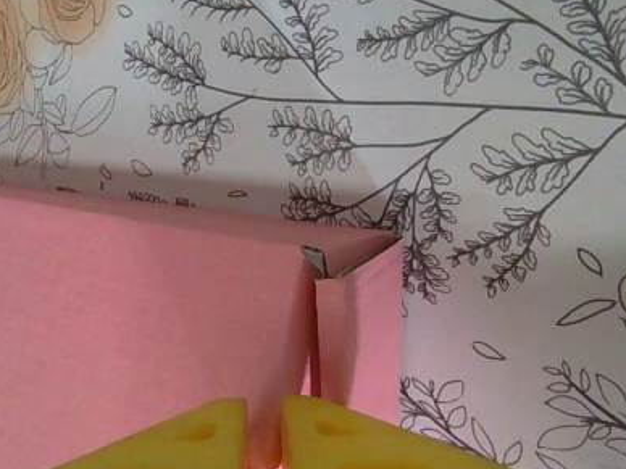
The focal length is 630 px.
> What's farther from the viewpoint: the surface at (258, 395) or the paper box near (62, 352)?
The paper box near (62, 352).
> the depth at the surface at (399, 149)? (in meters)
0.113 m.
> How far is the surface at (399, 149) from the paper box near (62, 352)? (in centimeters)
7.5 cm.
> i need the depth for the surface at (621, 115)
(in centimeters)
9.4 cm.
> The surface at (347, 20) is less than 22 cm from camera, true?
Yes.
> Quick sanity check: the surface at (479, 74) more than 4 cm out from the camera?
Yes.
